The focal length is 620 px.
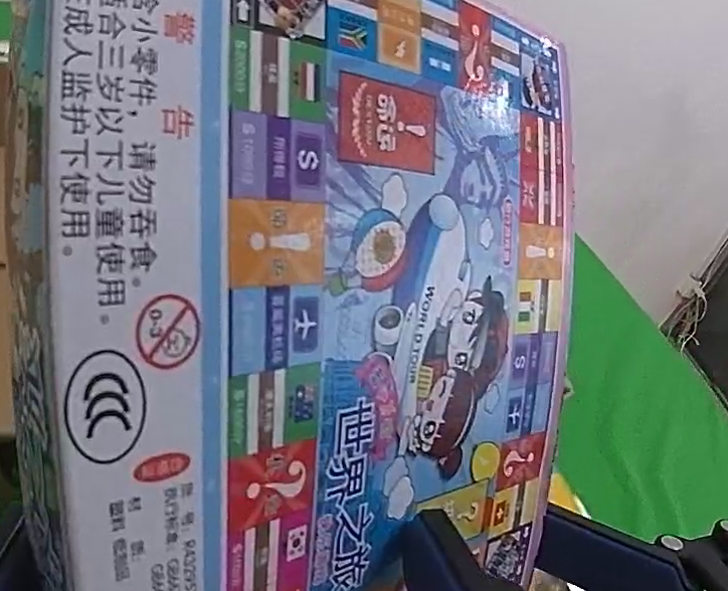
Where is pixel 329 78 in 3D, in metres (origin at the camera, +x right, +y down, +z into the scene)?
(-0.005, -0.038, 0.104)

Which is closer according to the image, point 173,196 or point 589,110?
point 173,196

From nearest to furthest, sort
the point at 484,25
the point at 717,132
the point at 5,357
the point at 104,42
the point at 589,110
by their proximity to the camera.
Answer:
the point at 104,42
the point at 484,25
the point at 5,357
the point at 589,110
the point at 717,132

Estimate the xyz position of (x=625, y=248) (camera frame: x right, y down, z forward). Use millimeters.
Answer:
(893, -167, 1962)

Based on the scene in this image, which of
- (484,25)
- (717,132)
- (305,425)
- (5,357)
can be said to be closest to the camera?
(305,425)

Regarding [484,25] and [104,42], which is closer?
[104,42]

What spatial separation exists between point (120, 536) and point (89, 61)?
0.070 m

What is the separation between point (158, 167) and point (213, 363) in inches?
1.26

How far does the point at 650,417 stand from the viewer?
1.794 feet

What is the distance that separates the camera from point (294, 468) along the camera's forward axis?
108 mm

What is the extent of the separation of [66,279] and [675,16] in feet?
5.696

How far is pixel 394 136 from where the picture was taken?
115mm

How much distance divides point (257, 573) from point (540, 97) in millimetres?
128

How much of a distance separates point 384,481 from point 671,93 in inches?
70.90

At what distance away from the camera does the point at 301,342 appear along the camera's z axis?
0.107 meters

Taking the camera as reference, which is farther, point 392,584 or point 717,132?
point 717,132

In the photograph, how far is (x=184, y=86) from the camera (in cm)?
8.4

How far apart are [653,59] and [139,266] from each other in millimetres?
1712

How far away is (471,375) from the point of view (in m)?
0.137

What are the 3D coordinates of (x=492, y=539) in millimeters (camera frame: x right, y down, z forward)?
(34, 60, 145)

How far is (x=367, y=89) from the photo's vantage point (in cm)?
11.0

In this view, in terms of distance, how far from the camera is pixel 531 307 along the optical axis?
0.150 metres

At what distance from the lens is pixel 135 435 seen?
86 millimetres
